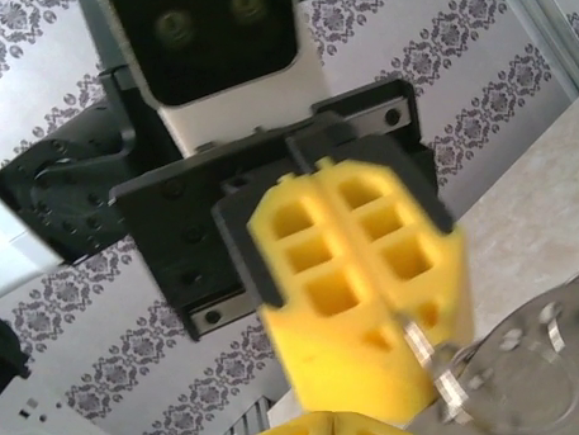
Range to the point at 570,84? Answer in metres.
0.777 meters

For the log: distance between the point at 447,79 and the point at 556,93? Answer in metres.
0.196 meters

Which is nearest the camera out of the point at 501,254 and the point at 556,93?
the point at 501,254

Measure the point at 8,152 to the point at 364,72, straight line. Answer in metres.
0.490 meters

between the point at 369,269 and the point at 447,79 which is further from camera
the point at 447,79

Distance of the point at 501,254 relative to the point at 369,269? Answer in metres.
0.564 meters

The point at 364,72 — depth? Answer in metres.
0.727 meters

Where along the depth axis is the point at 8,152, counting from the camera? Answer in metres.
0.680 meters

